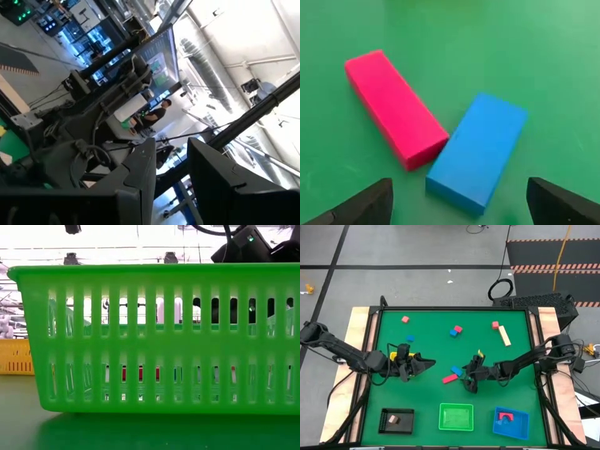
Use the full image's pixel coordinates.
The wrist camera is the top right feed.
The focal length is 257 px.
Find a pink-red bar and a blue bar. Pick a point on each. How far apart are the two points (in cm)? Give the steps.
Pink-red bar: at (395, 107), depth: about 13.5 cm
Blue bar: at (478, 152), depth: about 12.1 cm
Offset in the image plane: about 4.8 cm
Depth offset = 13.5 - 12.1 = 1.4 cm
Total distance = sqrt(offset in the image plane^2 + depth offset^2) = sqrt(4.8^2 + 1.4^2) = 5.0 cm
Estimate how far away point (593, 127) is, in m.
0.15
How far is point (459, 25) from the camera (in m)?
0.20
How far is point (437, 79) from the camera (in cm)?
16.8
